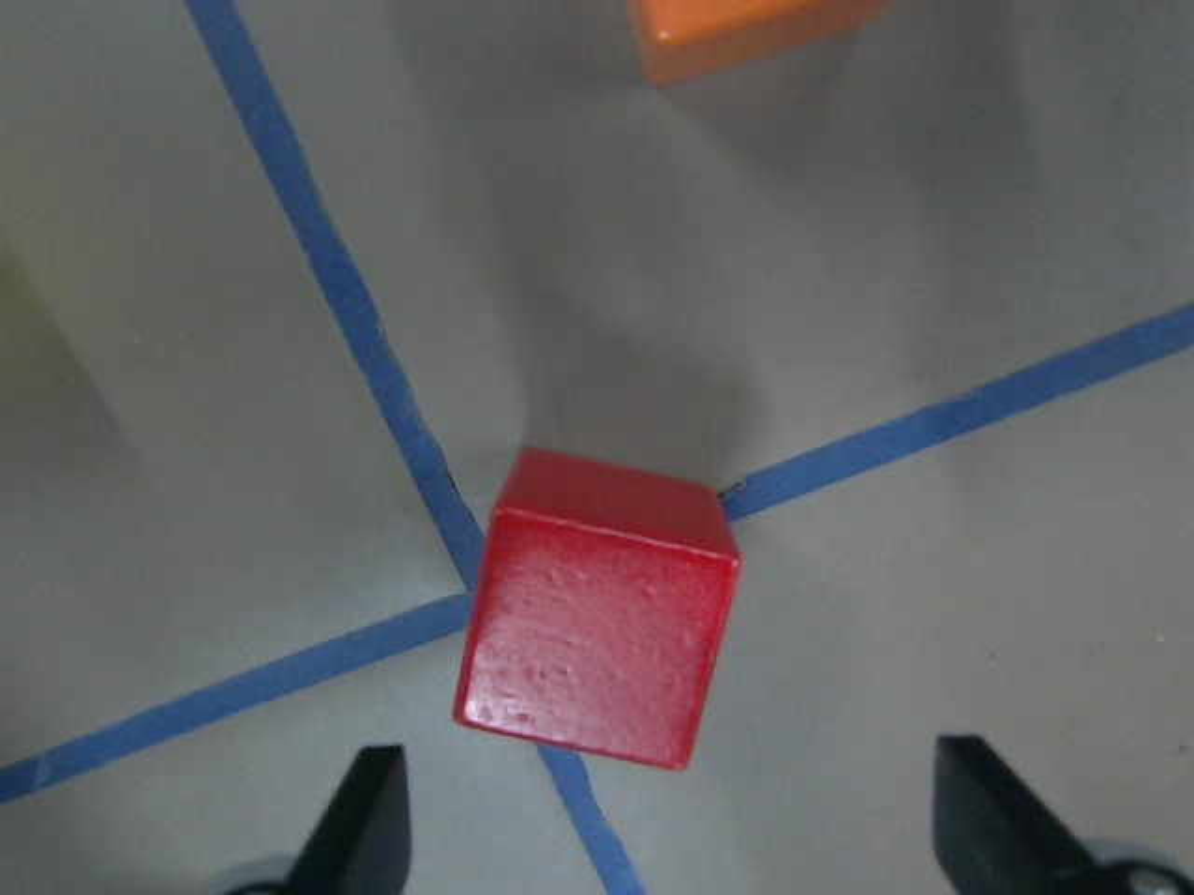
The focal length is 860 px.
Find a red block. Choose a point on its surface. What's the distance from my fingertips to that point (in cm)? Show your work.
Where the fingertips would meet: at (666, 765), depth ≈ 16.0 cm
Red block: at (610, 560), depth ≈ 16.8 cm
Forward = object depth - fingertip depth = 16.8 - 16.0 = 0.8 cm
Right of the fingertips ≈ -1.0 cm
Down from the fingertips ≈ -3.7 cm
Straight-line distance = √(forward² + right² + down²) = √(0.8² + (-1.0)² + (-3.7)²) = 3.9 cm
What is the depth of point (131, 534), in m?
0.219
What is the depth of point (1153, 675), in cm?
22.2
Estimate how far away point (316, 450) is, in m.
0.213
